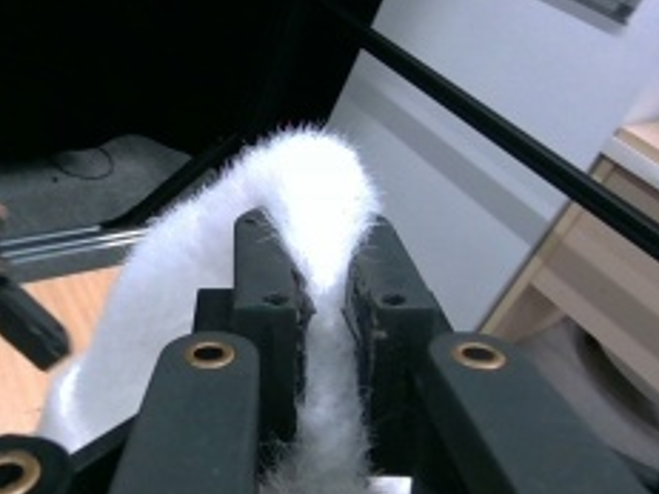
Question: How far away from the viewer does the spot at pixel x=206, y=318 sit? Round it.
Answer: 9 centimeters.

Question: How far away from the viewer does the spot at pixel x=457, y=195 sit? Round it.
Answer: 157 centimeters.

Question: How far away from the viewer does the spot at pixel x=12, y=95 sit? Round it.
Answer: 148 centimeters.

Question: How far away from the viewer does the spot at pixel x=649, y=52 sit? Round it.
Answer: 121 centimeters.

